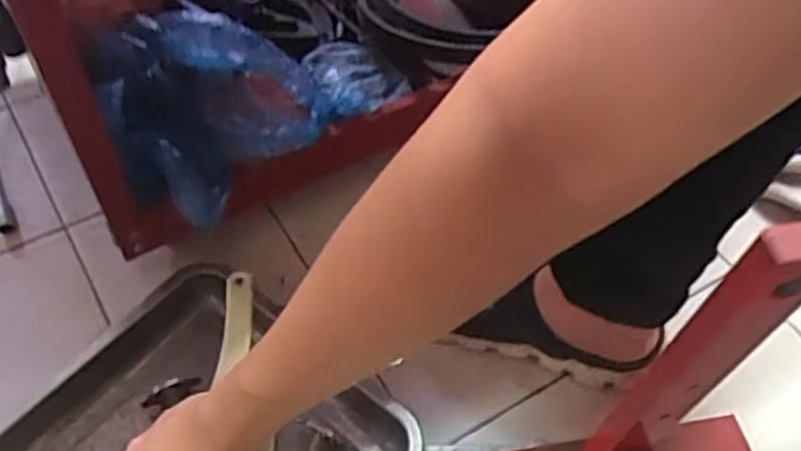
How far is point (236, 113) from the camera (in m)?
0.647
